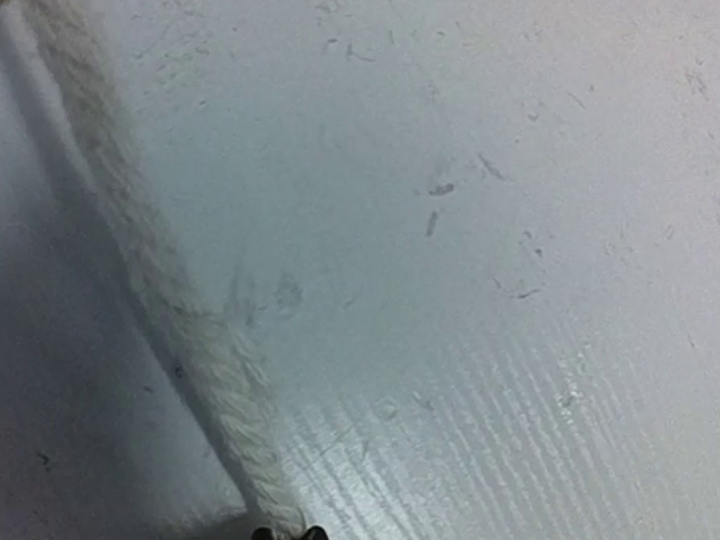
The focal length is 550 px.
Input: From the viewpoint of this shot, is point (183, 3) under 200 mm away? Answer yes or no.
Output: yes
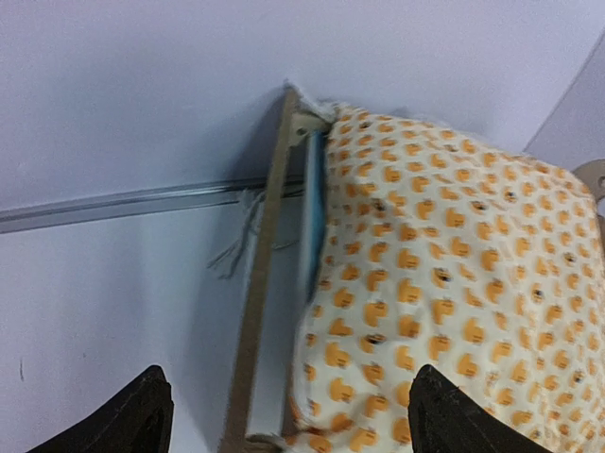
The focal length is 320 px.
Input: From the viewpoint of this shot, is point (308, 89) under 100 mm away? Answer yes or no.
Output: no
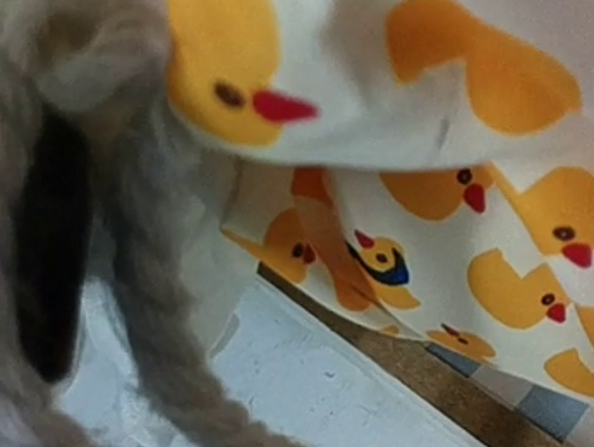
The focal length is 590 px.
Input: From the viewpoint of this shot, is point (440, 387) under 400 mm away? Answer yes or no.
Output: yes
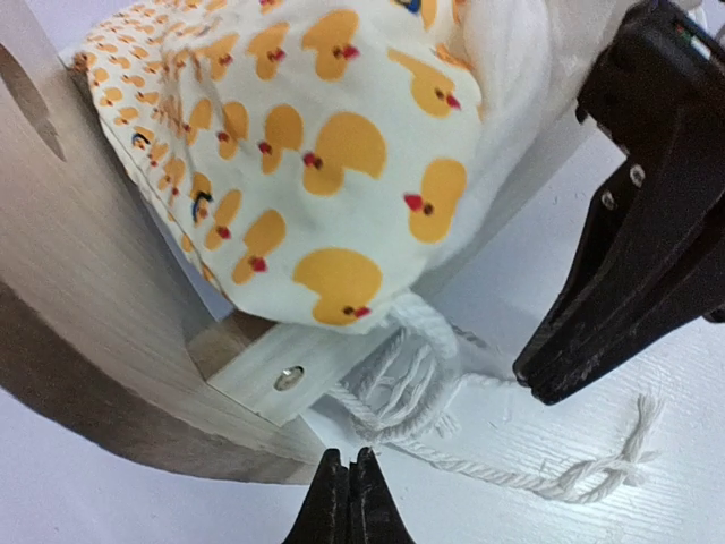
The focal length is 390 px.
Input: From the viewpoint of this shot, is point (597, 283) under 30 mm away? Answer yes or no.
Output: no
